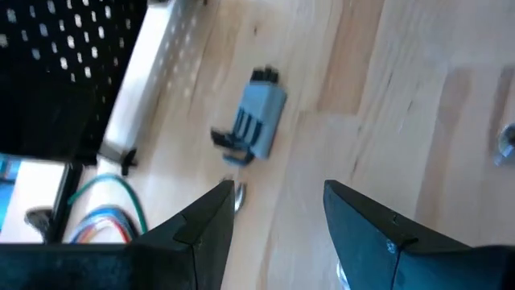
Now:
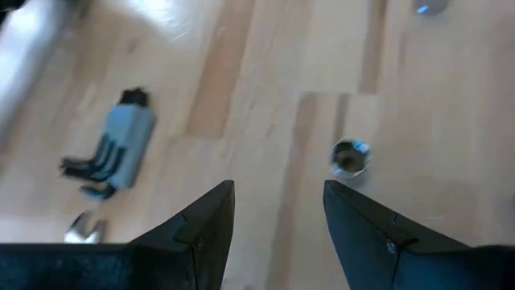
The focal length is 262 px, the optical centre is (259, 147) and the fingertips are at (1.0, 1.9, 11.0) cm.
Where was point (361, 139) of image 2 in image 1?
out of view
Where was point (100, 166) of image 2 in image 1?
[241, 137]
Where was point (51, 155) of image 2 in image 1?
[193, 126]
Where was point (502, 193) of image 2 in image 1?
out of view
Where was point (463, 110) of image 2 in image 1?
out of view
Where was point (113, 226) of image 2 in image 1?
[254, 189]
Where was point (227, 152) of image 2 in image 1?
[363, 126]
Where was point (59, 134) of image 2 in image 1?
[198, 109]
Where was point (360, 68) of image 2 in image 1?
out of view
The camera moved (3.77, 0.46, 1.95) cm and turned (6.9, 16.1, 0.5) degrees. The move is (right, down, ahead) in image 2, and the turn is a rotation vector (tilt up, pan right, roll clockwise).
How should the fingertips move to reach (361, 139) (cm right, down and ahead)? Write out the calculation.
In image 1: out of view, so can't triangulate
Depth by eye ≈ 13.6 cm
Right of the camera = (x - centre x) * depth / focal length = (361 - 259) * 13.6 / 262 = 5.3 cm
Down from the camera = (y - centre y) * depth / focal length = (139 - 147) * 13.6 / 262 = -0.4 cm
From the fingertips = (right, down, depth) - fingertips = (5.3, -0.4, 13.6) - (1.0, 1.9, 11.0) = (4.3, -2.3, 2.6) cm
Is that point where the fingertips would close? no
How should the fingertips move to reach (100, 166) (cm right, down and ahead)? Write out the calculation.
In image 1: (241, 137)
Lens distortion: small
Without the rotation = (241, 137) rotated by (-6.9, -16.1, -0.5) degrees = (163, 170)
Shift in x = 163 - 100 = 63 px
Pixels from centre = 163 - 259 = -96 px
Depth = (focal length * move right - pixels from centre * move ahead) / shift = (262 * 3.77 - (-96) * 1.95) / 63 = (987.74 - (-187.2)) / 63 = 1174.94 / 63 = 18.6 cm
Right of the camera = (x - centre x) * depth / focal length = (100 - 259) * 18.6 / 262 = -11.3 cm
Down from the camera = (y - centre y) * depth / focal length = (166 - 147) * 18.6 / 262 = 1.3 cm
From the fingertips = (right, down, depth) - fingertips = (-11.3, 1.3, 18.6) - (1.0, 1.9, 11.0) = (-12.3, -0.6, 7.6) cm
Is that point where the fingertips would close? no
